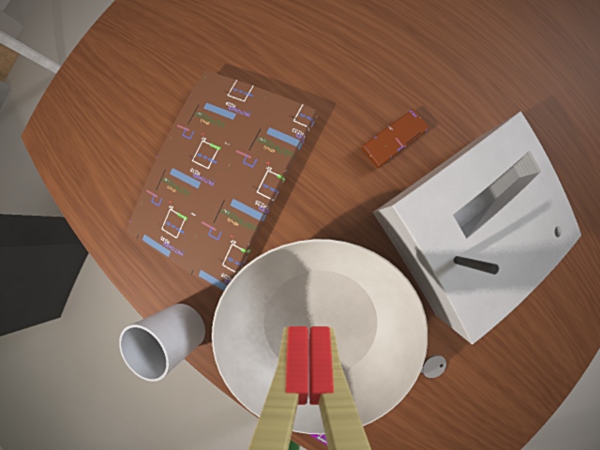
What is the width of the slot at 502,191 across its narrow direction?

0.018 m

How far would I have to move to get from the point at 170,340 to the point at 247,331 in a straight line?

0.067 m

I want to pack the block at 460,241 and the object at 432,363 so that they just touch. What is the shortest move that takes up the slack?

0.041 m

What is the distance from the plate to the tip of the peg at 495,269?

0.045 m

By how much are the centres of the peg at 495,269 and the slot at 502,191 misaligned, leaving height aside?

0.058 m

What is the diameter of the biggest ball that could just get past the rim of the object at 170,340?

0.045 m

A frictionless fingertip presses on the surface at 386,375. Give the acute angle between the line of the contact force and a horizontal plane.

31°

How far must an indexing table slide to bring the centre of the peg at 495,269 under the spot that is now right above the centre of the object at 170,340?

0.234 m

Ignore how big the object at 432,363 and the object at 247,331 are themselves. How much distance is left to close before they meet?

0.024 m

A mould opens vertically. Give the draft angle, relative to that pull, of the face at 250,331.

46°

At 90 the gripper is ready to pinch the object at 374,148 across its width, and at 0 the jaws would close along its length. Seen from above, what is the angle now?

39°

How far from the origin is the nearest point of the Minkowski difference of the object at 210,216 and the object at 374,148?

0.048 m

